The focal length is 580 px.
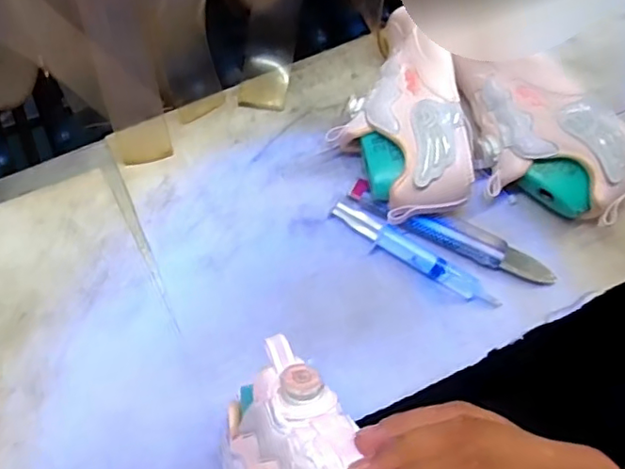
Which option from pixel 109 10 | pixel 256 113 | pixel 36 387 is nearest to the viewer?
pixel 109 10

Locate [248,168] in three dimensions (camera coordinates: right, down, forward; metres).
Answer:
(-0.056, -0.057, 0.491)

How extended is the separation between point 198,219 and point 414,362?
19.8cm

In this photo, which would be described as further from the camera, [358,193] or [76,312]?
[358,193]

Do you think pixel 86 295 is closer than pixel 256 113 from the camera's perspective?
Yes

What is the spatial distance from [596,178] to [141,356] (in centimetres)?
36.0

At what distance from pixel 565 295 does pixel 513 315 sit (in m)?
0.046

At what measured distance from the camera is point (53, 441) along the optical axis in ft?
1.313

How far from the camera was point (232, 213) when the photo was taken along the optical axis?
0.475 m

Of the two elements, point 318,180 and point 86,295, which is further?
point 318,180

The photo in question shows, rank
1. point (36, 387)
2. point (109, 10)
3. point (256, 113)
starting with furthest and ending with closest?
point (256, 113) → point (36, 387) → point (109, 10)

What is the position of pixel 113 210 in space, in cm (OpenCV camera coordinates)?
(-16.5, -2.0, 46.8)

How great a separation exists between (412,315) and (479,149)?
14.4 cm

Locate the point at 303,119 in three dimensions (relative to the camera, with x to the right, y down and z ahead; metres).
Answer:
(-0.009, -0.103, 0.515)

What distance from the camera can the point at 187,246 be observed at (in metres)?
0.460

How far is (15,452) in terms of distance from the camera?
395mm

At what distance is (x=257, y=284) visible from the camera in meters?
0.455

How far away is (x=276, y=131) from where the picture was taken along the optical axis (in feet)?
1.670

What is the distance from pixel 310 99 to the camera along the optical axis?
0.522 meters

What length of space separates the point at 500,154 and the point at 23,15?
0.363m

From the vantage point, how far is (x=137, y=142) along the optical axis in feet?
1.555

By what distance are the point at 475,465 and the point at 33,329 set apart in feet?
1.089

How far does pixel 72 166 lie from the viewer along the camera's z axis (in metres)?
0.495
